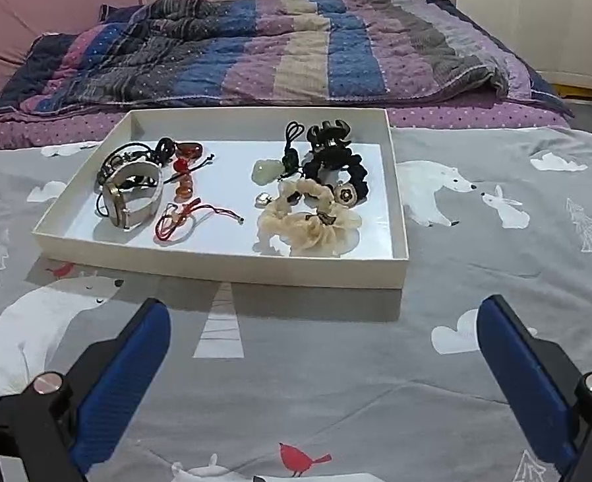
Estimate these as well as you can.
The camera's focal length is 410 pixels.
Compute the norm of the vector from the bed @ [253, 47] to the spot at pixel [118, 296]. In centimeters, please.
approximately 129.7cm
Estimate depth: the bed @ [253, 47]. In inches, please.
approximately 53.8in
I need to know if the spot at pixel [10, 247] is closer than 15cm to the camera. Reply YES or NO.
NO
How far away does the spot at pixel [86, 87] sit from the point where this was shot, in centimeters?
approximately 123.4cm
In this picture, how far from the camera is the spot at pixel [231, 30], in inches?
approximately 60.0in
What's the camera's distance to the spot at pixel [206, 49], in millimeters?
approximately 1419mm
